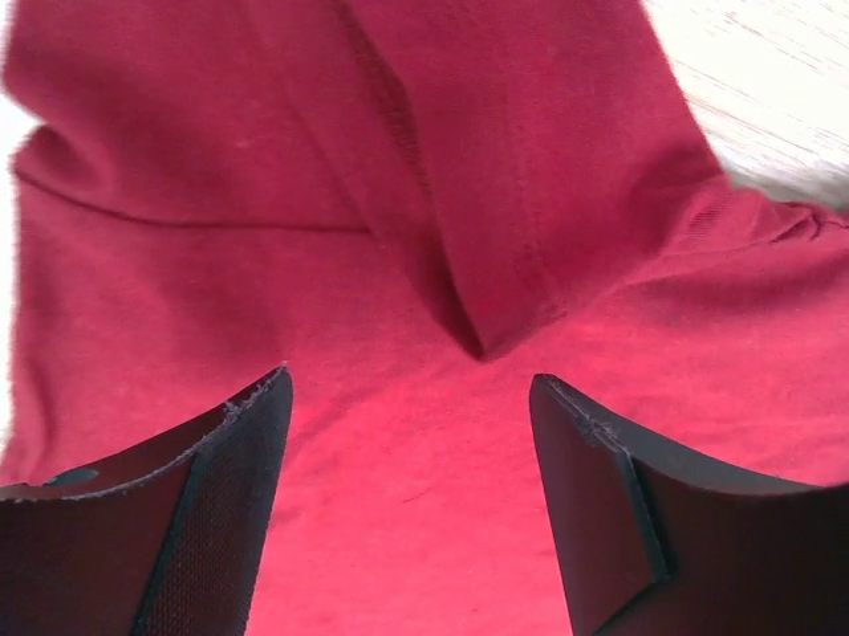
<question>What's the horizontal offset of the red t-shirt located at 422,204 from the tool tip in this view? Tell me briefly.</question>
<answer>Just about 0.3 cm to the right.</answer>
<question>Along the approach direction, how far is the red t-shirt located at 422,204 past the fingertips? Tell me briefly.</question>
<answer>Approximately 3.3 cm.</answer>
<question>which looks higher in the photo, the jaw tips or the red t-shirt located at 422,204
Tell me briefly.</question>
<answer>In the photo, the red t-shirt located at 422,204 appears higher than the jaw tips.</answer>
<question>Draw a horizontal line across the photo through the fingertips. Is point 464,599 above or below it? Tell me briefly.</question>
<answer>Point 464,599 appears below the fingertips in the photo.</answer>
